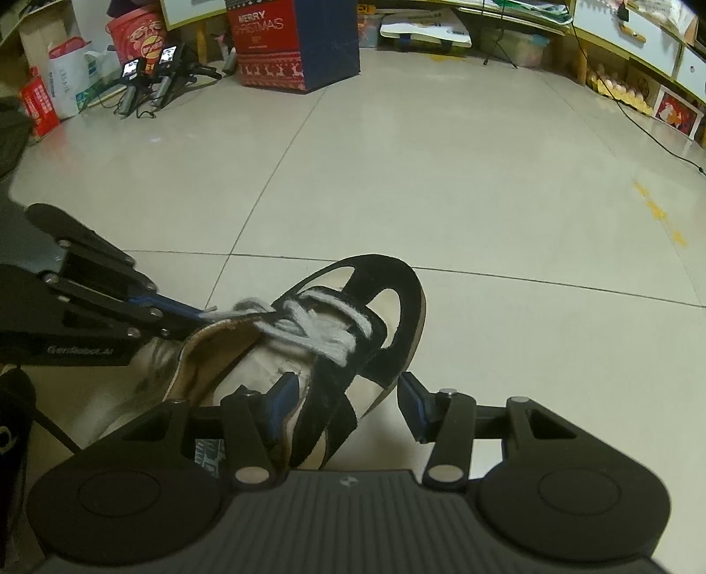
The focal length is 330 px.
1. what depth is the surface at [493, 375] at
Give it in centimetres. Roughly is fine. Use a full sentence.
In this image, the depth of the surface at [493, 375] is roughly 23 cm.
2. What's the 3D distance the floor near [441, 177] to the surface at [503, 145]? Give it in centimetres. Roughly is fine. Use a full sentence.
The distance from the floor near [441, 177] to the surface at [503, 145] is 16 cm.
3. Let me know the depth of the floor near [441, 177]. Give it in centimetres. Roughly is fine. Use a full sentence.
The floor near [441, 177] lies at roughly 37 cm from the camera.
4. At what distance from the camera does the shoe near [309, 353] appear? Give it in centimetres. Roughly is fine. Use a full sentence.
Measured from the camera, the shoe near [309, 353] is 15 cm away.
